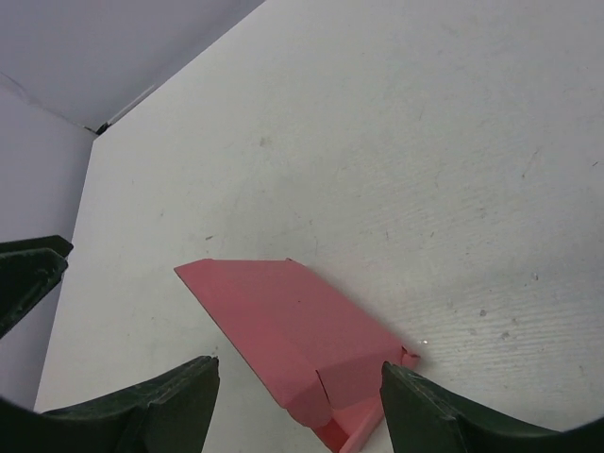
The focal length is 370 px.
**From where this photo was taken, how far away is the spot at <72, 159>? Use cm.**
80.1 centimeters

**How long would a straight line from the spot at <511, 67> to the spot at <37, 42> be? Use cm.**
74.7 centimeters

**Depth of the spot at <511, 67> from the viewer? Use cm.**
26.4 centimeters

